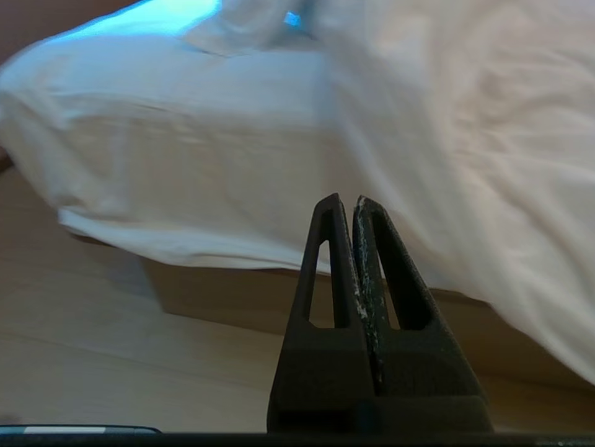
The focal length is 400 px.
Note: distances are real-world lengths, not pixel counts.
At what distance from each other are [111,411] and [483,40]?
2.882 feet

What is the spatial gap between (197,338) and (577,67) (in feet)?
2.744

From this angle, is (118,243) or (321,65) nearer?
(321,65)

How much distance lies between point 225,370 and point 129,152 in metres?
0.482

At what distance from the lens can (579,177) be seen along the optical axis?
0.353m

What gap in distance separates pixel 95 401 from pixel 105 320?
19.3 cm

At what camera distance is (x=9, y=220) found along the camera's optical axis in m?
1.243

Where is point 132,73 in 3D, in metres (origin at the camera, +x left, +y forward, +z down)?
(0.236, 0.590, -0.215)

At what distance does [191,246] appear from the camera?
2.122 ft

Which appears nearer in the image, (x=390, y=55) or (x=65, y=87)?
(x=390, y=55)

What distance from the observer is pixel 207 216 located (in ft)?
2.090

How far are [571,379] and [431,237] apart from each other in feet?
1.929

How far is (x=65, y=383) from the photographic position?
85.3 centimetres

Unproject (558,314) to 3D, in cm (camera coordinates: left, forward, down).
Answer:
(-24.5, 35.9, 8.5)

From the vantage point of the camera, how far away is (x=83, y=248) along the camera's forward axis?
3.708 ft

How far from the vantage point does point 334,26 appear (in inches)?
14.70

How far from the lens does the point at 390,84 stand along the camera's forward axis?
32.4 centimetres

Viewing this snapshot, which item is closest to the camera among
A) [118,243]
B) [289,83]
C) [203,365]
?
[289,83]

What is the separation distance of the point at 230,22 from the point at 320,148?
0.253 metres

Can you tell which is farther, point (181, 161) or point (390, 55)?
point (181, 161)

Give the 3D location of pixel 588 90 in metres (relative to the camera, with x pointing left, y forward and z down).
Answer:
(-0.317, 0.413, -0.145)

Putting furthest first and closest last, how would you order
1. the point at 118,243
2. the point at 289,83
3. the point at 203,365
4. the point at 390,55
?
the point at 203,365
the point at 118,243
the point at 289,83
the point at 390,55

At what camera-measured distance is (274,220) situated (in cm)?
59.1
